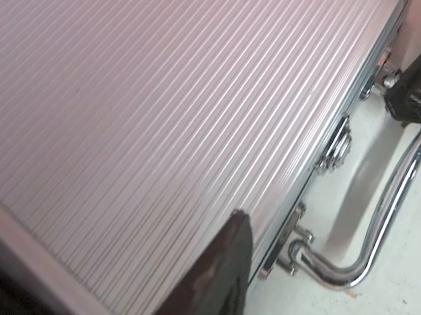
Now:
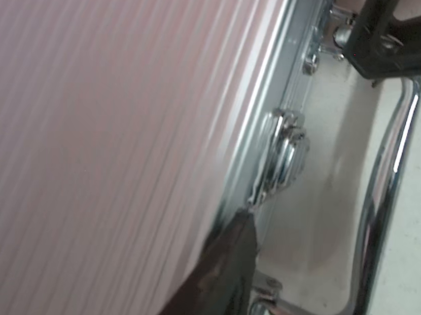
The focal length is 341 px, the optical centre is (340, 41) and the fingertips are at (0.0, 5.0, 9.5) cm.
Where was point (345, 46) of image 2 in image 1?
[387, 91]
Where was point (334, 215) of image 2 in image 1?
[350, 210]
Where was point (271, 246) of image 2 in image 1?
[311, 211]
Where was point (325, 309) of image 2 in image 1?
[339, 262]
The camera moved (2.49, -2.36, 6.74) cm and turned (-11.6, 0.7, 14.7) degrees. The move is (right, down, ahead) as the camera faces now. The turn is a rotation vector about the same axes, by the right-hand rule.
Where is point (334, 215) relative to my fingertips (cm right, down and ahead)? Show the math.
Same point in image 1: (350, 210)
Lens distortion: small
With the camera's turn undone = (350, 210) rotated by (11.6, -0.7, -14.7) degrees = (376, 125)
Shift in y = 125 - 215 = -90 px
Pixels from centre = 125 - 41 = 84 px
Depth = (focal length * move down - pixels from centre * move ahead) / shift = (341 * (-2.36) - 84 * 6.74) / (-90) = (-804.76 - 566.16) / (-90) = -1370.92 / (-90) = 15.2 cm
Right of the camera ≈ -0.3 cm
Down from the camera ≈ 7.3 cm
Offset = (right, down, depth) - fingertips = (-0.3, 7.3, 15.2) - (0.0, 5.0, 9.5) = (-0.3, 2.3, 5.7) cm
Is that point where the fingertips would close? no
